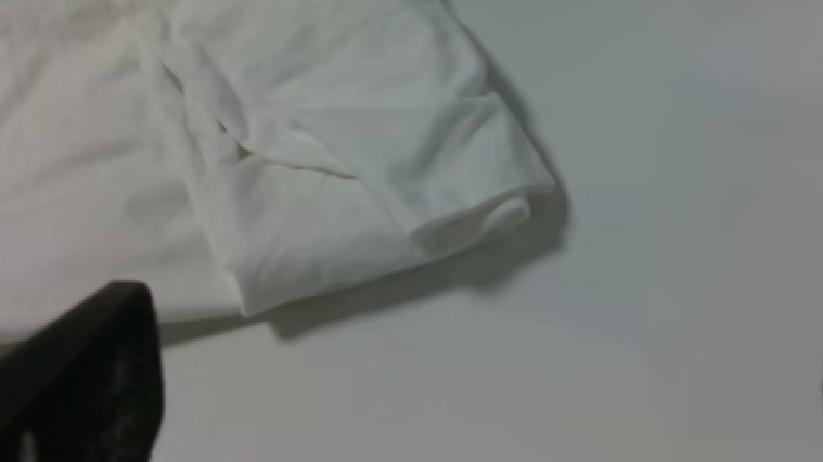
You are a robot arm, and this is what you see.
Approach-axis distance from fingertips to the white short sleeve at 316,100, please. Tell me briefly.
The axial distance from the jaws to the white short sleeve at 316,100 is 35.6 centimeters.

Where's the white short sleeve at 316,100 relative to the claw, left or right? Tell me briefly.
Relative to my fingers, the white short sleeve at 316,100 is on my left.

